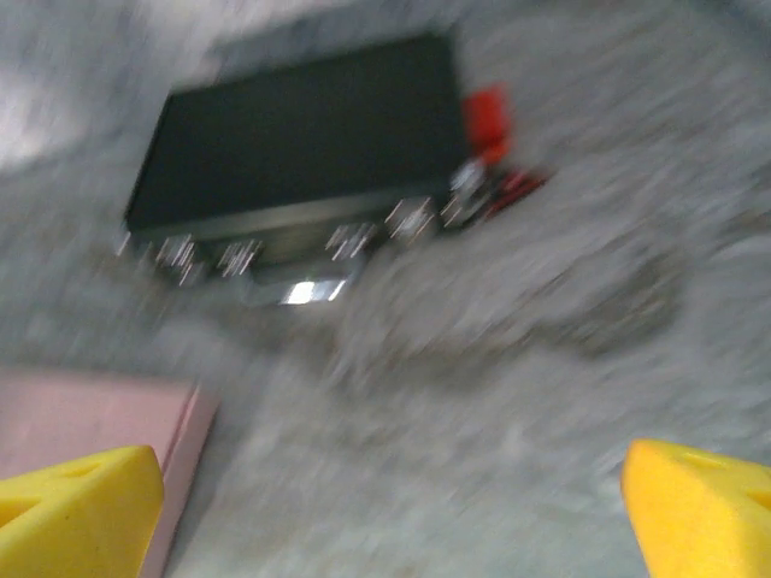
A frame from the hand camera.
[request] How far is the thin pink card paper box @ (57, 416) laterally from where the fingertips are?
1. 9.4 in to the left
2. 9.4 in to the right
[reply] 1
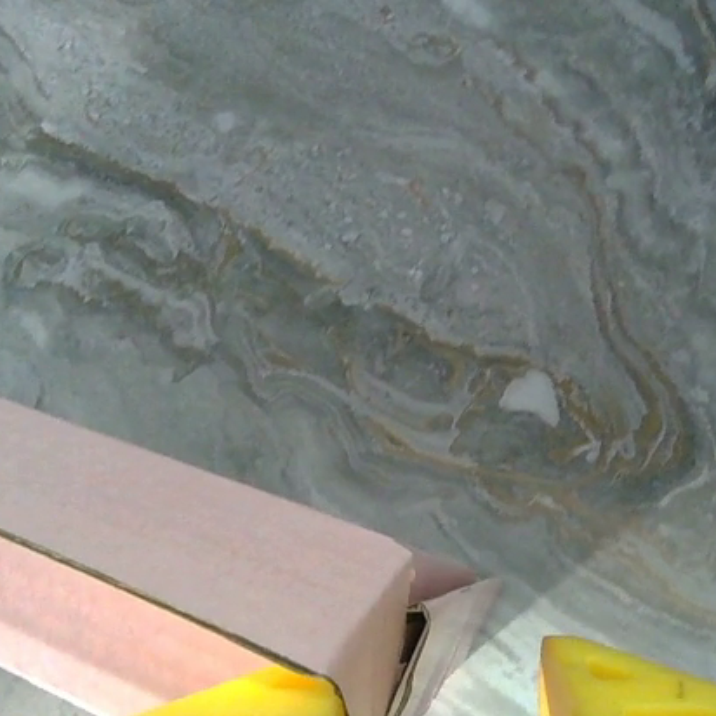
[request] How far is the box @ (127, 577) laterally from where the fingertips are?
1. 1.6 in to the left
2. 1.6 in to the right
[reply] 1
